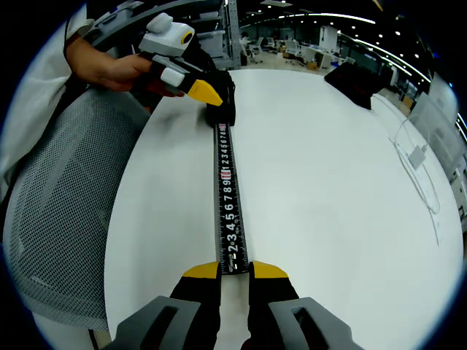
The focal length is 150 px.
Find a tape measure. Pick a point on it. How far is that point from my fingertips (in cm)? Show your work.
Where the fingertips would meet: at (240, 255), depth ≈ 12.5 cm
Tape measure: at (229, 220), depth ≈ 13.5 cm
Forward = object depth - fingertip depth = 13.5 - 12.5 = 1.0 cm
Right of the fingertips ≈ -1.0 cm
Down from the fingertips ≈ -3.0 cm
Straight-line distance = sqrt(forward^2 + right^2 + down^2) = sqrt(1.0^2 + (-1.0)^2 + (-3.0)^2) = 3.3 cm
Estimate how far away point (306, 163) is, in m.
0.18
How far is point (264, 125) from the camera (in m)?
0.23
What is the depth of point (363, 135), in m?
0.22
